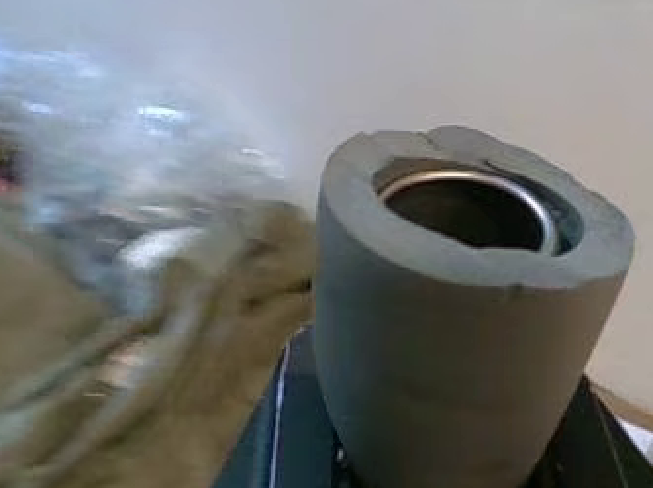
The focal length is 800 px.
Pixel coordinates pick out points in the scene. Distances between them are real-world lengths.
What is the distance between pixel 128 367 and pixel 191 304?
0.270 feet

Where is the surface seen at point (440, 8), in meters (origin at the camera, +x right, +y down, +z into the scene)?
(0.114, -0.236, 0.788)

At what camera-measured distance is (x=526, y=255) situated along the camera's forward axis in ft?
0.199

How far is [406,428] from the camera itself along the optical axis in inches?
2.61

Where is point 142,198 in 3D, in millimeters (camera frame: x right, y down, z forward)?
(-205, -51, 887)

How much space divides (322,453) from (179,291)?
72.5 cm

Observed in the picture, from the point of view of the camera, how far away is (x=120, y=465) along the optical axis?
735 mm

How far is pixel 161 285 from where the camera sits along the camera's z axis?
0.787m

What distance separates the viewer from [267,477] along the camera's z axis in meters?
0.072

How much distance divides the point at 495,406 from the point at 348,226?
0.063 ft

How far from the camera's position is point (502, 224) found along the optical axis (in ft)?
0.241

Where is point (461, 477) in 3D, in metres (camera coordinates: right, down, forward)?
(0.012, 0.021, 0.070)

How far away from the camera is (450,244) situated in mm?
61

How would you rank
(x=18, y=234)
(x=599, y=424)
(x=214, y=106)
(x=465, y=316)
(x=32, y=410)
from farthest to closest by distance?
(x=214, y=106) > (x=18, y=234) > (x=32, y=410) > (x=599, y=424) > (x=465, y=316)

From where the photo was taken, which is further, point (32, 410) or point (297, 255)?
point (297, 255)

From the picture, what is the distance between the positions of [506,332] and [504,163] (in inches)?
0.89

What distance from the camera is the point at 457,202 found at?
0.245 feet

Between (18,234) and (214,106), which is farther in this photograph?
(214,106)

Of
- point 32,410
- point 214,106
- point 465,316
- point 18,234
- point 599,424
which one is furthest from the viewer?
point 214,106

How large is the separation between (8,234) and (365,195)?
2.673 feet

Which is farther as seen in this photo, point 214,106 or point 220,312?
point 214,106

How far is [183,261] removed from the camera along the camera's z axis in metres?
0.796

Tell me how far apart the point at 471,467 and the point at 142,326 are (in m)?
0.731
